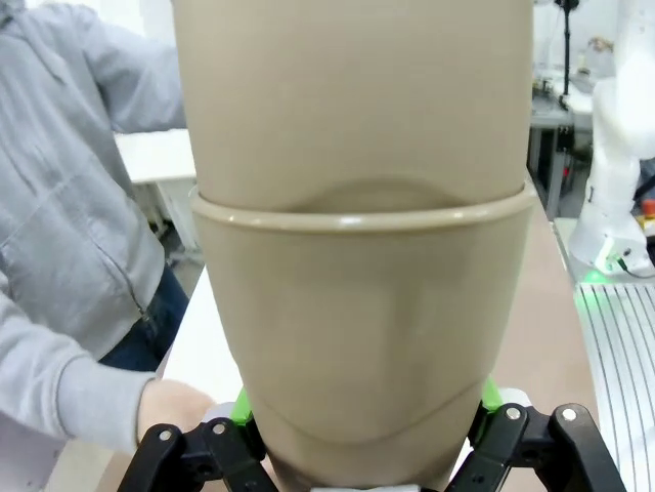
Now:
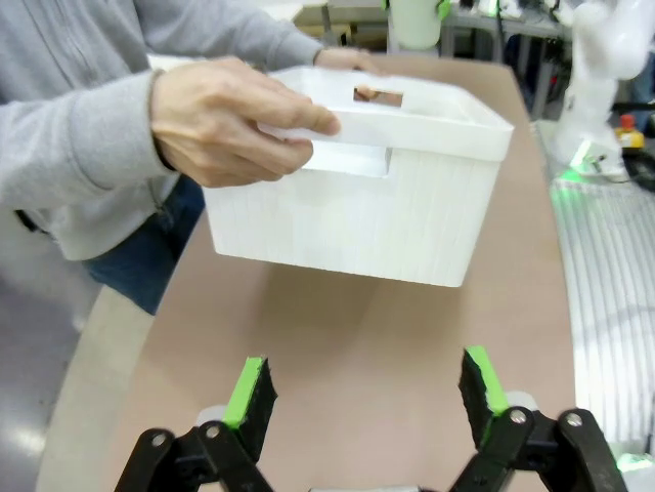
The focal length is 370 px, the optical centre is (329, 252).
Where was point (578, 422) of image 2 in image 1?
on the gripper
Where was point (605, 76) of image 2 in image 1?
[626, 160]
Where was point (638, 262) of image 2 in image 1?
out of view
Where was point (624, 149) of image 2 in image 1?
[649, 238]
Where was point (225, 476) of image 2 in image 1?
on the gripper
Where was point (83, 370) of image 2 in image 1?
[74, 464]
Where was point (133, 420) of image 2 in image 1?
out of view
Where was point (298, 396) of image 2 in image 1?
out of view
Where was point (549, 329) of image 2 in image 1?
hidden
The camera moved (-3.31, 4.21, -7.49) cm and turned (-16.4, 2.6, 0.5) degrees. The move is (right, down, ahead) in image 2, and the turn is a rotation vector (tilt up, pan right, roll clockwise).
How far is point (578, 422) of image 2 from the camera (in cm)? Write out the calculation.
Same point in image 1: it moves with the camera, so can't triangulate
Depth ≈ 7.8 cm
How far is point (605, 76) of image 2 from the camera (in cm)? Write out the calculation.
Same point in image 1: (626, 160)
Lens distortion: too large to triangulate
Depth ≈ 58.8 cm
